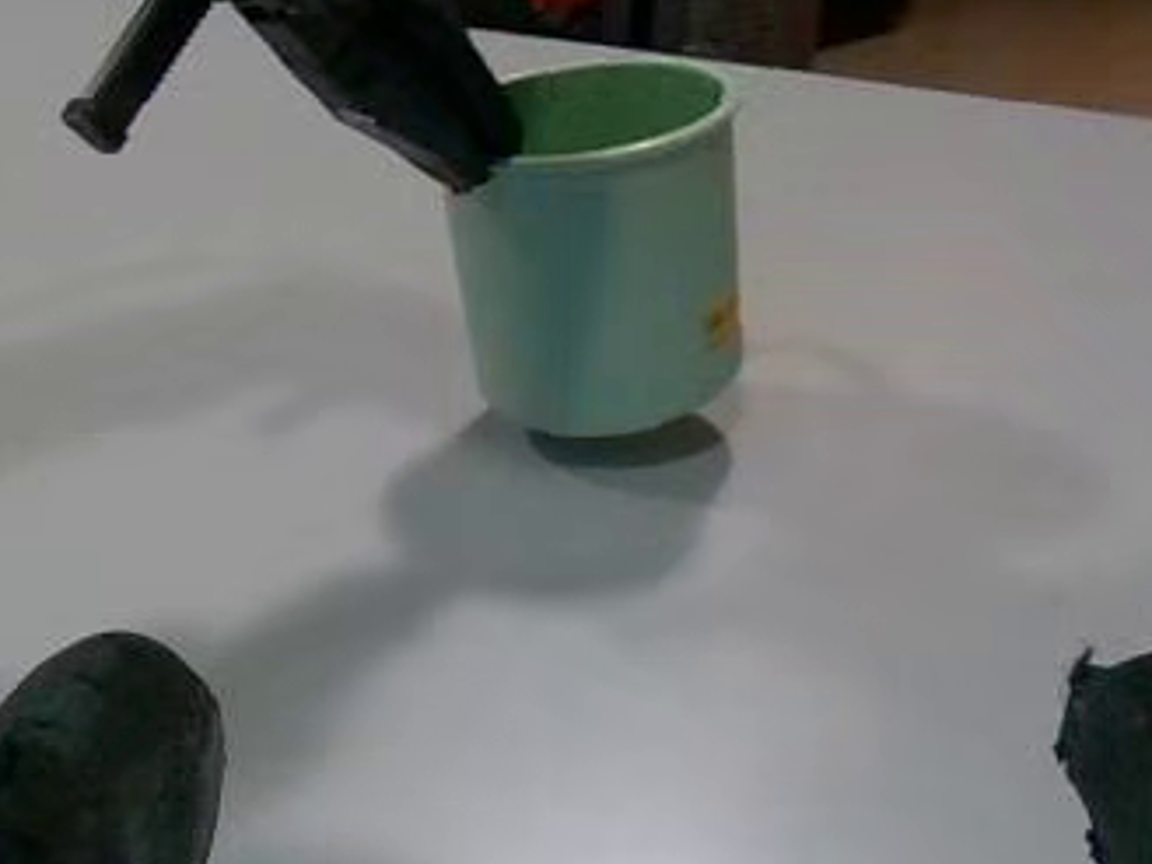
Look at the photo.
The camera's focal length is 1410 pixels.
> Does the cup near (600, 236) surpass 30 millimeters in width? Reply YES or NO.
YES
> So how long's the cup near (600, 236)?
10.7 centimeters, roughly.
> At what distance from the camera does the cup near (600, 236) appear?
That's 34.8 centimeters.
